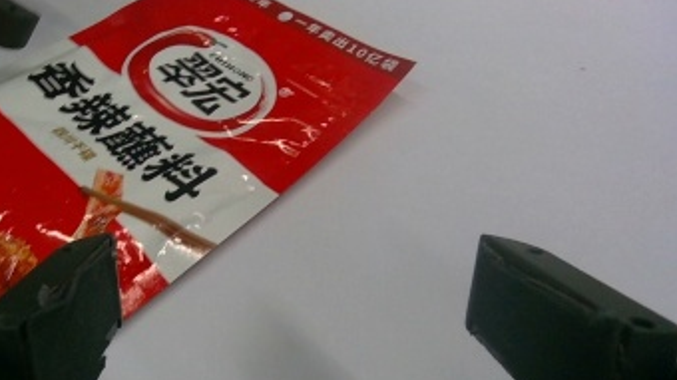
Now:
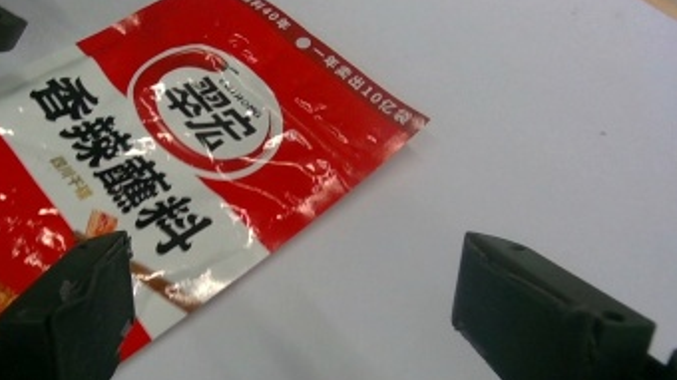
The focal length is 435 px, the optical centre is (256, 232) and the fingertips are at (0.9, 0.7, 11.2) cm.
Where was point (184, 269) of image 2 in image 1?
[194, 214]
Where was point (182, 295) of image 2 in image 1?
[195, 237]
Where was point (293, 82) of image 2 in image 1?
[280, 49]
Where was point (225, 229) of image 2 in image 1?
[232, 177]
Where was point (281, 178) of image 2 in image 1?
[280, 130]
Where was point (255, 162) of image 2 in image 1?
[253, 118]
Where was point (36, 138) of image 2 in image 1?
[36, 114]
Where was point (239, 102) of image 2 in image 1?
[231, 71]
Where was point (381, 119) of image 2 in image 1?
[369, 69]
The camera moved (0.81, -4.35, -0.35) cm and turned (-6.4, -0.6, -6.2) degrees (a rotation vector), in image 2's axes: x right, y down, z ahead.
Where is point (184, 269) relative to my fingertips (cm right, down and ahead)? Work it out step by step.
Match in image 1: (194, 214)
Lens distortion: small
With the camera's turn undone = (194, 214) rotated by (6.4, 0.6, 6.2) degrees = (203, 159)
Shift in y = 159 - 269 = -110 px
Pixels from centre = 159 - 232 = -73 px
Depth = (focal length * move down - pixels from centre * move ahead) / shift = (435 * (-4.35) - (-73) * (-0.35)) / (-110) = (-1892.25 - 25.55) / (-110) = -1917.8 / (-110) = 17.4 cm
Right of the camera = (x - centre x) * depth / focal length = (184 - 256) * 17.4 / 435 = -2.9 cm
Down from the camera = (y - centre y) * depth / focal length = (269 - 232) * 17.4 / 435 = 1.5 cm
Offset = (right, down, depth) - fingertips = (-2.9, 1.5, 17.4) - (0.9, 0.7, 11.2) = (-3.8, 0.8, 6.2) cm
Would closing now pinch that exact spot? no
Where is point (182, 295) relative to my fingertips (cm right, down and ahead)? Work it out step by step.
Match in image 1: (195, 237)
Lens distortion: small
With the camera's turn undone = (195, 237) rotated by (6.4, 0.6, 6.2) degrees = (202, 182)
Shift in y = 182 - 295 = -113 px
Pixels from centre = 182 - 232 = -50 px
Depth = (focal length * move down - pixels from centre * move ahead) / shift = (435 * (-4.35) - (-50) * (-0.35)) / (-113) = (-1892.25 - 17.5) / (-113) = -1909.75 / (-113) = 16.9 cm
Right of the camera = (x - centre x) * depth / focal length = (182 - 256) * 16.9 / 435 = -2.9 cm
Down from the camera = (y - centre y) * depth / focal length = (295 - 232) * 16.9 / 435 = 2.4 cm
Offset = (right, down, depth) - fingertips = (-2.9, 2.4, 16.9) - (0.9, 0.7, 11.2) = (-3.8, 1.7, 5.7) cm
Would closing now pinch that exact spot? no
